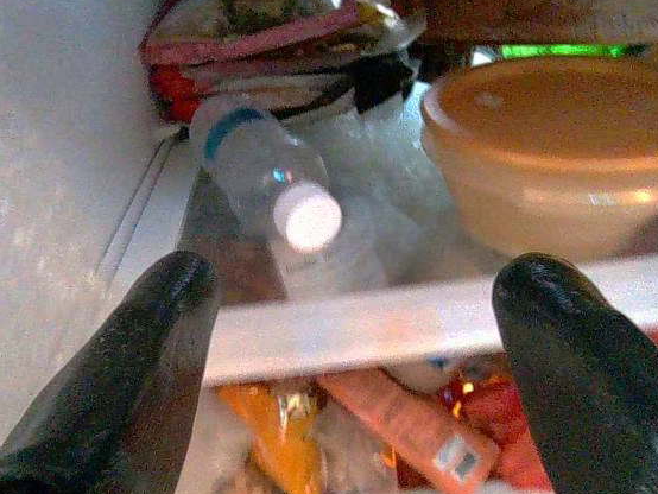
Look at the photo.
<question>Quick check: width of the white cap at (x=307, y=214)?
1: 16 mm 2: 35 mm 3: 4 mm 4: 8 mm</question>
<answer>2</answer>
